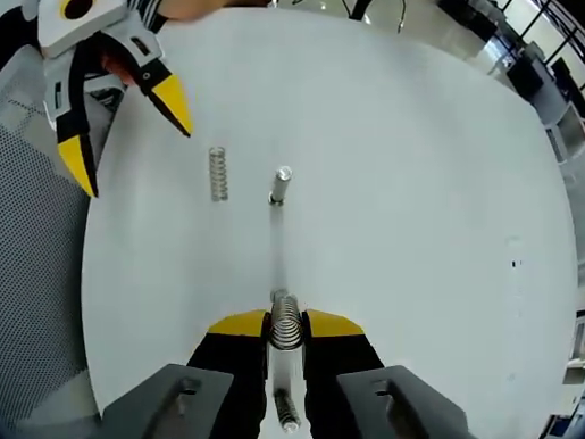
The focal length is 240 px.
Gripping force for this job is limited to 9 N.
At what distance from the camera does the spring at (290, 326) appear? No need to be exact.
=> 0.11 m
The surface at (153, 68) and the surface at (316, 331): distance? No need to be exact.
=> 0.20 m
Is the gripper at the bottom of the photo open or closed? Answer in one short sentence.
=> The gripper is closed around a part held between its tips.
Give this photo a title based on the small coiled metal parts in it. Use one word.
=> Springs
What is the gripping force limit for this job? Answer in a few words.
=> 9 N
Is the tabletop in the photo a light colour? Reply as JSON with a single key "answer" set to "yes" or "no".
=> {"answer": "yes"}
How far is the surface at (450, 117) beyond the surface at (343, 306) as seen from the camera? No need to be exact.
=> 0.10 m
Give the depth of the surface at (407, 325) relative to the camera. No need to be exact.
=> 0.21 m
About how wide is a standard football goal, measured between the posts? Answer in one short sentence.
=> A standard football goal is about 7.32 metres wide.
